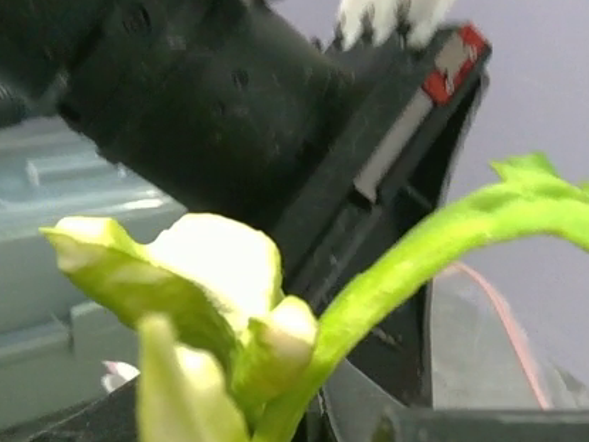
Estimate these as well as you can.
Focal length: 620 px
Is the camera more than 400 mm away from the surface at <420, 206>?
Options: Yes | No
Answer: No
What is the distance between the camera and the surface at <470, 158>?
Options: 831 mm | 1706 mm | 405 mm | 3501 mm
Answer: 831 mm
What depth does the camera see the surface at <51, 139> at?
Options: 589 mm | 1428 mm | 378 mm | 917 mm
Answer: 589 mm
